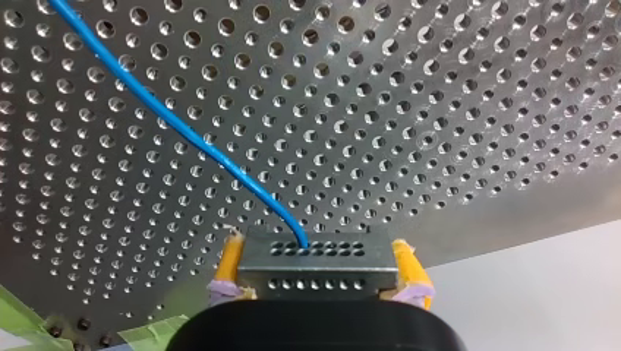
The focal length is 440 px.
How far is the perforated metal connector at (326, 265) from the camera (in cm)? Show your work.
Actual size ≈ 4.0 cm
Endpoints: (242, 261), (396, 269)
Size in the image = √((396 - 242)² + (269 - 261)²) = 154 px
Distance = focal length · actual size / size in the image = 440 · 4.0 / 154 = 11.4 cm
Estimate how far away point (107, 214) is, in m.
0.314
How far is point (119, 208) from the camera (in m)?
0.311
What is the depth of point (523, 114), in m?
0.280
